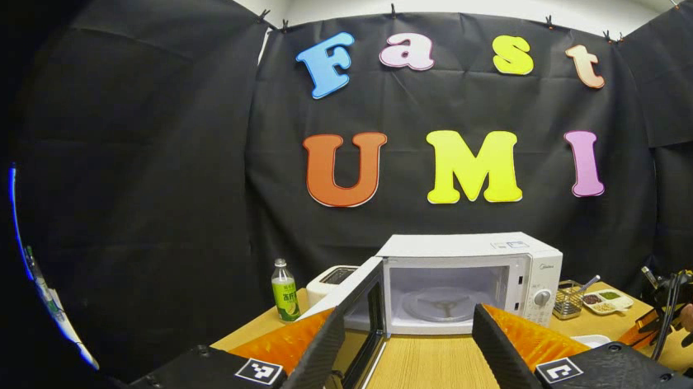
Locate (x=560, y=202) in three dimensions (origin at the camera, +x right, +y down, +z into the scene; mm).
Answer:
(730, 33, 692)

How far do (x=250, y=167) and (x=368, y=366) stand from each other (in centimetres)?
83.3

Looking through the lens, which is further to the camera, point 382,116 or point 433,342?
point 382,116

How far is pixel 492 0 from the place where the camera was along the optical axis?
811mm

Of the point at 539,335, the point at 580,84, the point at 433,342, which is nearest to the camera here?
the point at 539,335

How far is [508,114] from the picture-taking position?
787mm

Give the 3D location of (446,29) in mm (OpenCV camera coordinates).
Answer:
(370, -808, 858)

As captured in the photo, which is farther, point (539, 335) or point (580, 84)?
point (580, 84)

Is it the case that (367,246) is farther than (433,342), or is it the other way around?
(367,246)

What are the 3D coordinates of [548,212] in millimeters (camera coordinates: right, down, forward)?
(679, 72, 707)

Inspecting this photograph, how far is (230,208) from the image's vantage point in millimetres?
902

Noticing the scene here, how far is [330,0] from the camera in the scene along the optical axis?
1043mm

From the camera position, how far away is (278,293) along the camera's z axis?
607 millimetres

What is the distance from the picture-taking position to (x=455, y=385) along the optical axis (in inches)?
12.28

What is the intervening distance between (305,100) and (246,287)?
0.847 meters

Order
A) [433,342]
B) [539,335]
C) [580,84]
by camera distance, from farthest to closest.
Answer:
1. [580,84]
2. [433,342]
3. [539,335]

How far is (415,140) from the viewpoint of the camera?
87.3 cm

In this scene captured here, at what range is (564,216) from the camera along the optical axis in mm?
686

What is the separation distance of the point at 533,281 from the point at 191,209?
973 mm

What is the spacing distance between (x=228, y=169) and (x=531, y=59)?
4.251ft

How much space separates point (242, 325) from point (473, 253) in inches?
35.69

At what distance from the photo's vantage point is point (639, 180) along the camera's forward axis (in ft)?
1.820

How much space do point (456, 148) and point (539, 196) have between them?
1.161ft
